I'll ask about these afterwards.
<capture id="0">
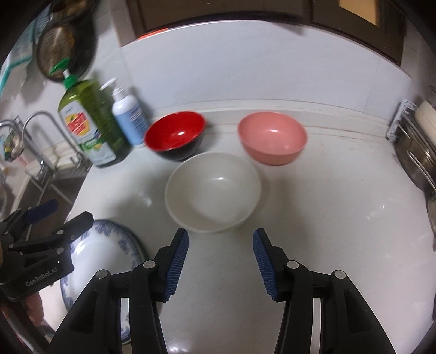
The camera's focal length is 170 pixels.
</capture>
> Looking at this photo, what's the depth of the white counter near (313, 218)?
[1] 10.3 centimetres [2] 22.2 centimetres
2
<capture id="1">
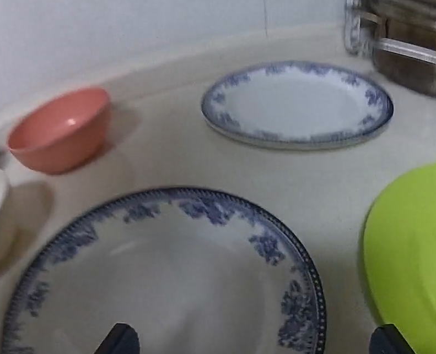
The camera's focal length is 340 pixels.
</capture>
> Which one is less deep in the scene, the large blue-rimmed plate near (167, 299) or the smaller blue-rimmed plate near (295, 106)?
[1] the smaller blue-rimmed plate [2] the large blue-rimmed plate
2
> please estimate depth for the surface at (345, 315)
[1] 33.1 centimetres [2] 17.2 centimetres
2
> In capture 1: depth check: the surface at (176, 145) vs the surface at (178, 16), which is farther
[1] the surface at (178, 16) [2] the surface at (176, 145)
1
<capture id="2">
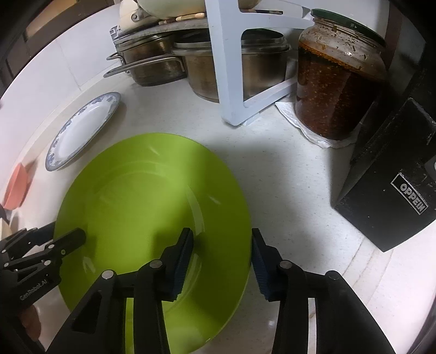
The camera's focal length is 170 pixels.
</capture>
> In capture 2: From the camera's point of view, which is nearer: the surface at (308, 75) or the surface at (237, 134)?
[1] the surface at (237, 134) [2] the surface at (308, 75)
2
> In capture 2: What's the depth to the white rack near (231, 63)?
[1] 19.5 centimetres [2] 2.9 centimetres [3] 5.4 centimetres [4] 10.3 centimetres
4
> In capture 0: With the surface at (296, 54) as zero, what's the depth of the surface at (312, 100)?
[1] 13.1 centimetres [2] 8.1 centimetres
2
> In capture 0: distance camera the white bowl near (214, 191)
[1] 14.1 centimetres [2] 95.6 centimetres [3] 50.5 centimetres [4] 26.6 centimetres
4
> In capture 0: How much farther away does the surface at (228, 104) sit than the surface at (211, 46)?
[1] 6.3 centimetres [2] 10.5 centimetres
2
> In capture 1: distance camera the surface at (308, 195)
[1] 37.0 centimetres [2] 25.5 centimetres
2
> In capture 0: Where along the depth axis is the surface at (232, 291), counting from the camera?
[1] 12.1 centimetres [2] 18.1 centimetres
2
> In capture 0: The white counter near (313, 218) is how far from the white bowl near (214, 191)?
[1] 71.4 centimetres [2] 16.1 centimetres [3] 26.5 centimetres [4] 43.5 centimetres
2
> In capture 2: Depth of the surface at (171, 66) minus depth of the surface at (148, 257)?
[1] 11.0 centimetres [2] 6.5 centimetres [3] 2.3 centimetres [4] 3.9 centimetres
1
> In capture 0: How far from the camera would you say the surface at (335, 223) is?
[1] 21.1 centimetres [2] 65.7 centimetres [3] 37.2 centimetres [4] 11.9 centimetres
1
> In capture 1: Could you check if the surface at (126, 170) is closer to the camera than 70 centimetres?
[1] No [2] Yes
2
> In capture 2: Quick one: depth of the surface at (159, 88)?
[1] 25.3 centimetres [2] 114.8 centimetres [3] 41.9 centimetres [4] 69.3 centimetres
1
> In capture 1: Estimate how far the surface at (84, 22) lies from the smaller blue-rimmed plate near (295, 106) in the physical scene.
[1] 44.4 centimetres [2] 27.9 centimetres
2
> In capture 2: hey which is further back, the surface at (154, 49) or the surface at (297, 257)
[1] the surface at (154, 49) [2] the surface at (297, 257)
1
